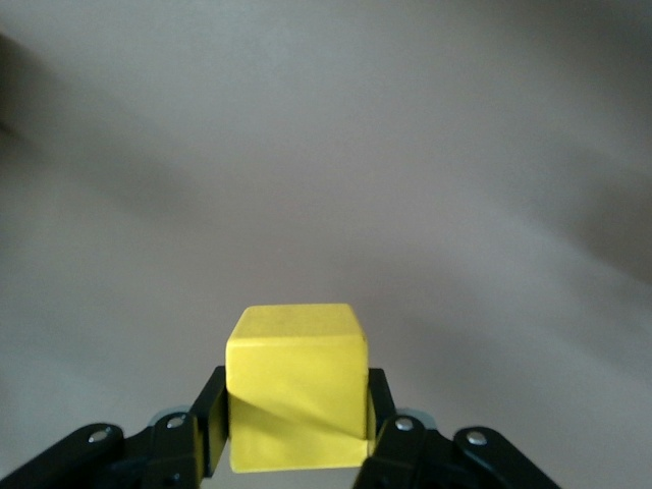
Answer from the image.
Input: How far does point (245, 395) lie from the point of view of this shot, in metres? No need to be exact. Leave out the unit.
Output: 0.14
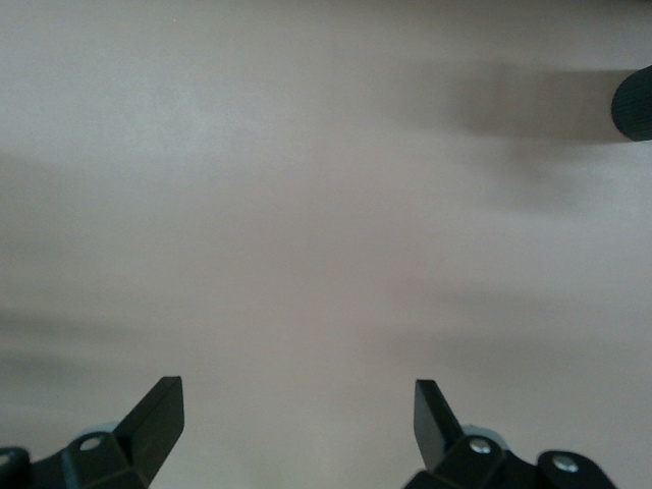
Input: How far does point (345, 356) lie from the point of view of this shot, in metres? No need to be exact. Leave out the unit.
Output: 0.60
